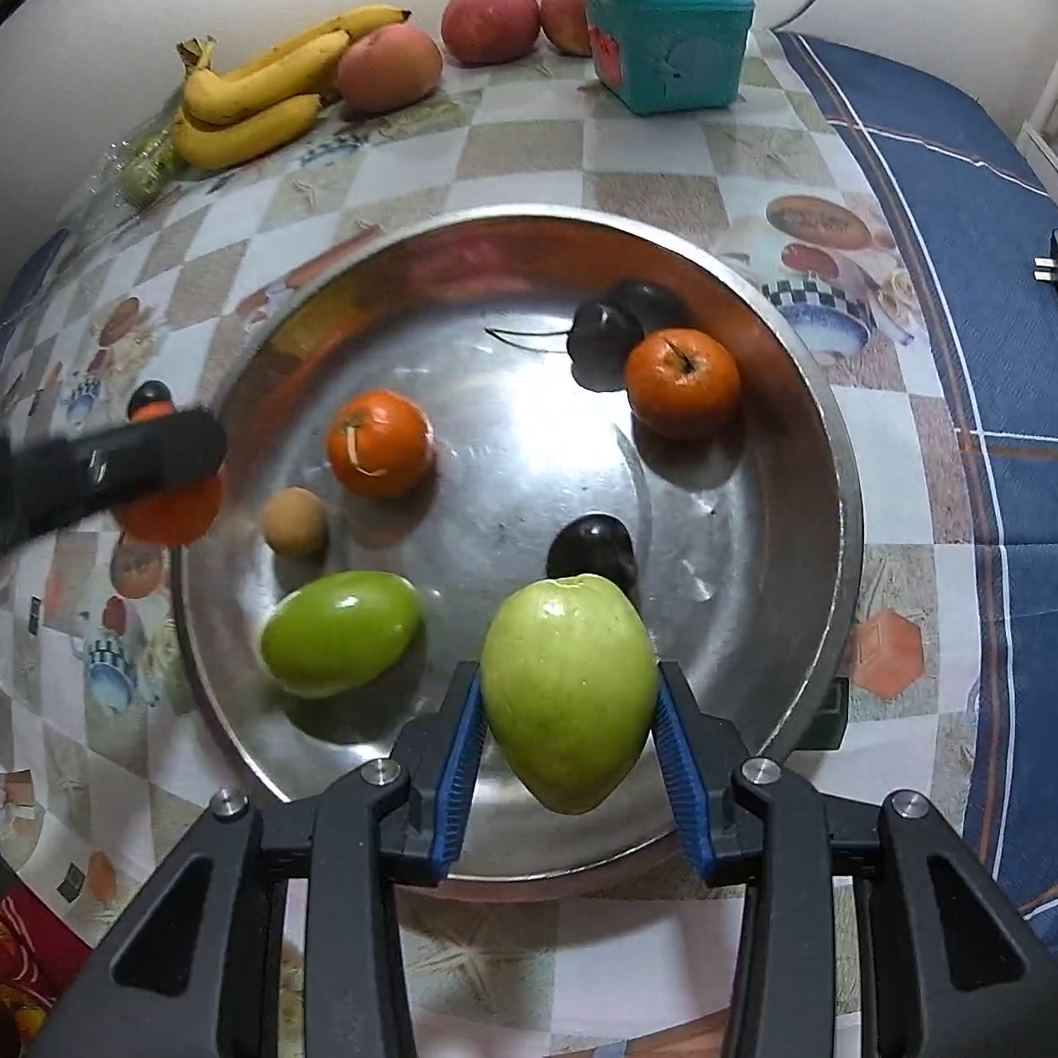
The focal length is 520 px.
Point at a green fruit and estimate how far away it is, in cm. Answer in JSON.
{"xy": [568, 657], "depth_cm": 9.9}
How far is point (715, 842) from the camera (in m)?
0.065
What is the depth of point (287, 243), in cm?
22.5
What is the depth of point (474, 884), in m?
0.121
